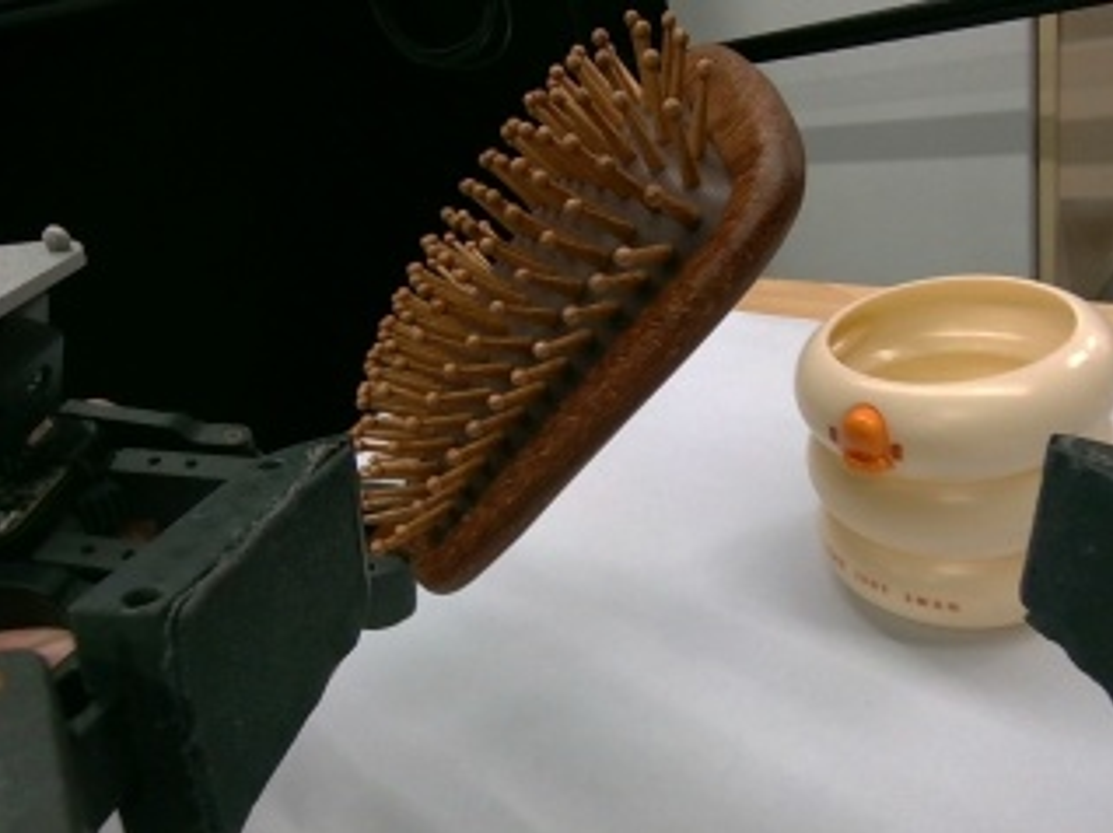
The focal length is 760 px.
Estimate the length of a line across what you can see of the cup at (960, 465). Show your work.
Actual size ~ 12.6 cm
Edges: (960, 278), (960, 628)
Size in pixels = 628 - 278 = 350 px
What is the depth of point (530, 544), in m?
0.379
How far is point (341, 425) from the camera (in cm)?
146.4
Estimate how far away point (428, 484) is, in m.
0.167
